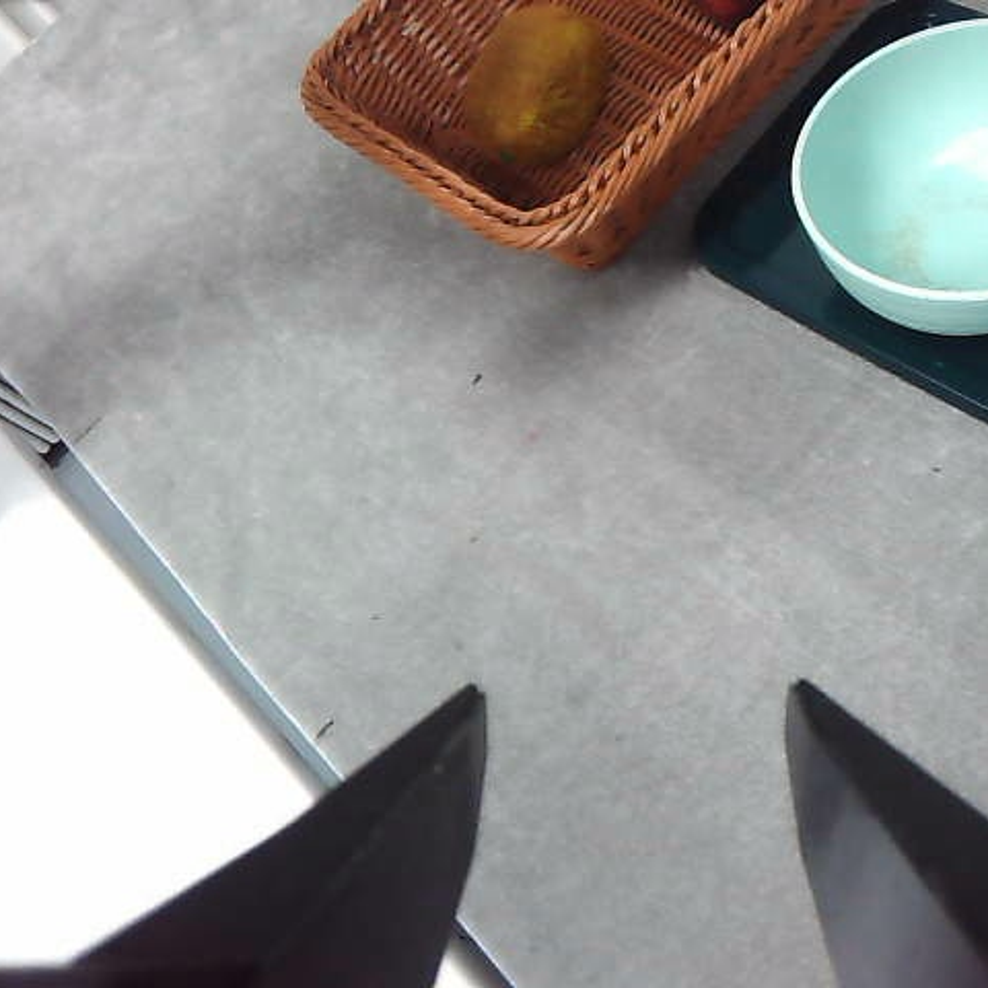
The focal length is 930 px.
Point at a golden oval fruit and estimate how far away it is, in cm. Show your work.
Pixel: (538, 79)
Opposite edges: (473, 61), (600, 110)
Size in the image = √((600 − 473)² + (110 − 61)²) = 136 px
Real size ≈ 6.0 cm
Depth = focal length × real size / size in the image = 930 × 6.0 / 136 = 41.0 cm
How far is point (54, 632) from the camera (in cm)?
41.5
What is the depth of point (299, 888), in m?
0.08
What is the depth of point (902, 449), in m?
0.34
